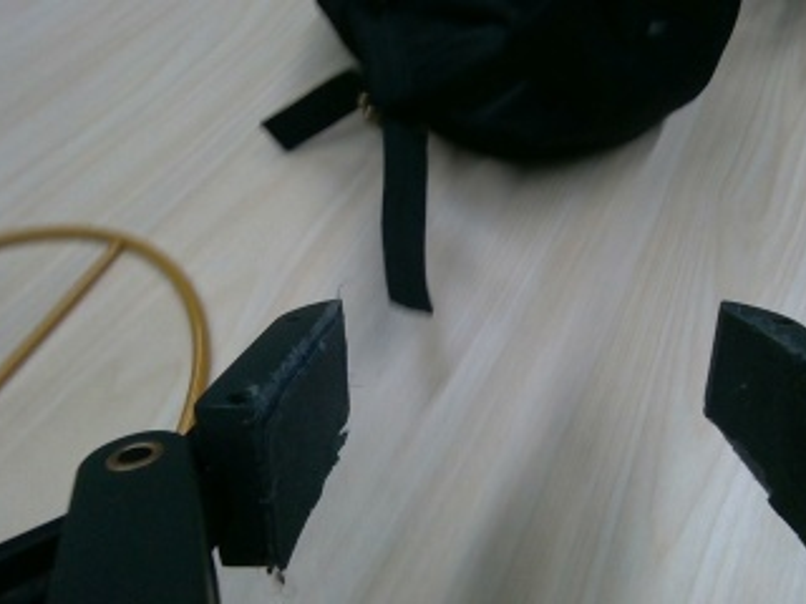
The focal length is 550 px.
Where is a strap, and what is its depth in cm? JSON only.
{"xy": [404, 137], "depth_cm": 19.2}
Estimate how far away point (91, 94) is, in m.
0.27
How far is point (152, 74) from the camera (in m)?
0.28
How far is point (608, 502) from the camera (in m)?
0.16
